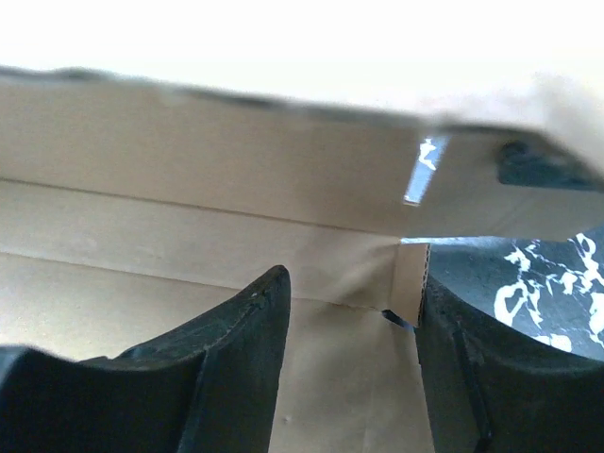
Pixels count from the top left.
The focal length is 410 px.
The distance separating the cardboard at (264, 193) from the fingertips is 0.043 metres.
